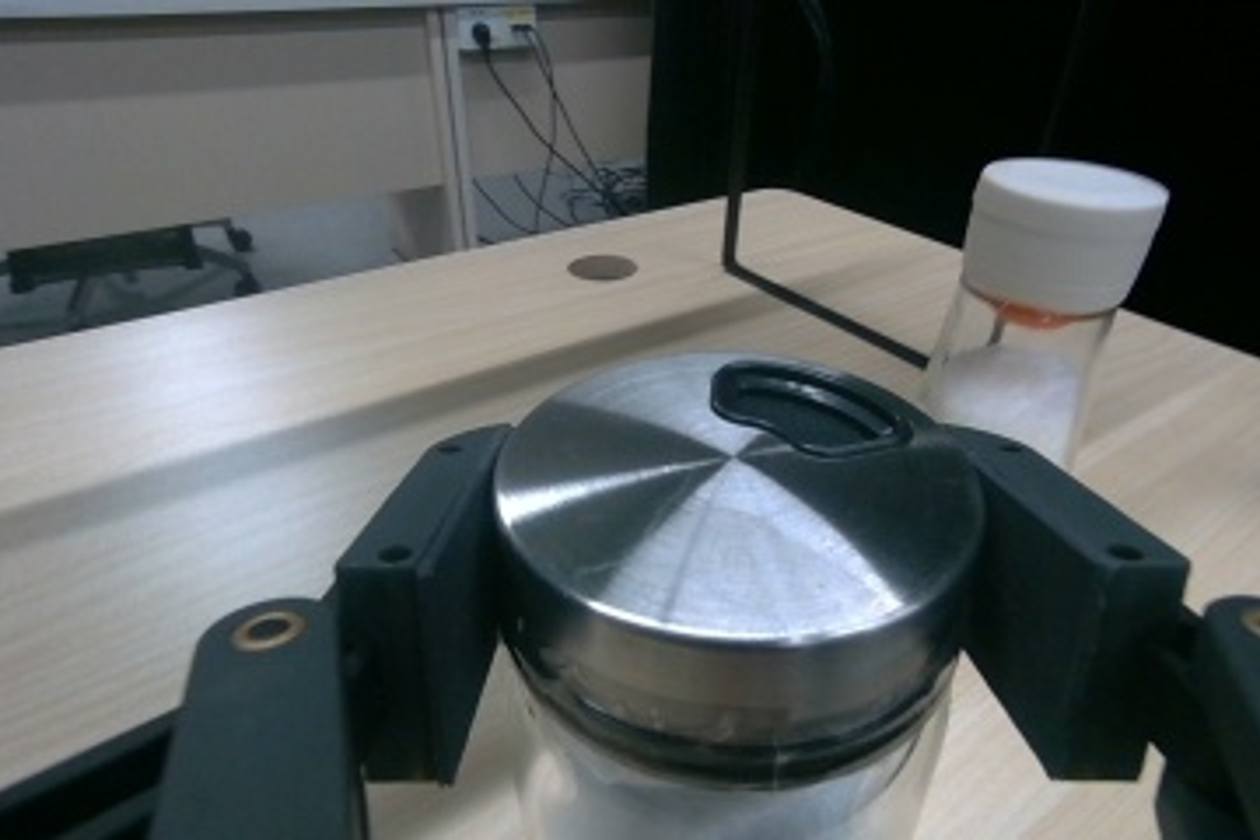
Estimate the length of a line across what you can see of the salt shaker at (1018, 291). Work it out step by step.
Real size ≈ 5.5 cm
Endpoints: (964, 271), (1108, 324)
Apparent size = √((1108 - 964)² + (324 - 271)²) = 153 px
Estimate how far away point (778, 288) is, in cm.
54.9
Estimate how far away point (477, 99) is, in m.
1.591
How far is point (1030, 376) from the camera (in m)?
0.287
